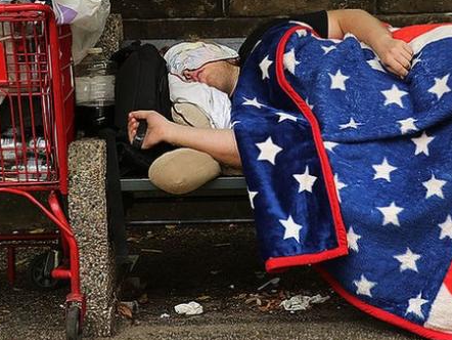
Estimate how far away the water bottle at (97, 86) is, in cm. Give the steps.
Opposite edges: (94, 48), (94, 136)
Real size ≈ 32.5 cm
Apparent size = 136 - 48 = 88 px
Focal length ≈ 1140 px
Distance = focal length * real size / apparent size = 1140 * 32.5 / 88 = 421.0 cm
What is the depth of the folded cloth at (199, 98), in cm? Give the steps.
Opposite edges: (167, 77), (230, 116)
Real size ≈ 28.1 cm
Apparent size = sqrt((230 - 167)^2 + (116 - 77)^2) = 74 px
Distance = focal length * real size / apparent size = 1140 * 28.1 / 74 = 432.9 cm
